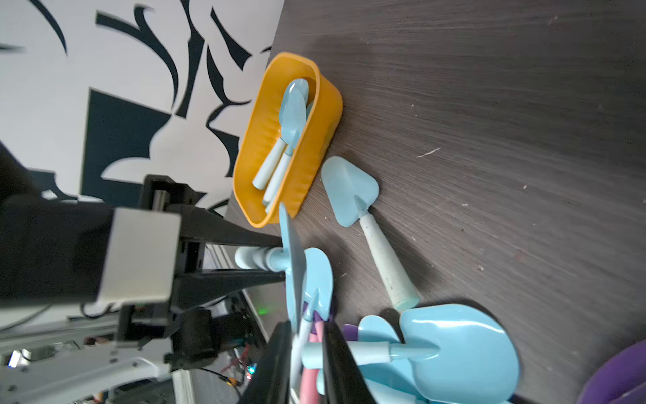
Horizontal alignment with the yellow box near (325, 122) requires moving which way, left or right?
Looks like right.
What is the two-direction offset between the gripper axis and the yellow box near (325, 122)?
The gripper should go 0.017 m right and 0.043 m up.
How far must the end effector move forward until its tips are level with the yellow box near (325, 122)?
Approximately 0.259 m.
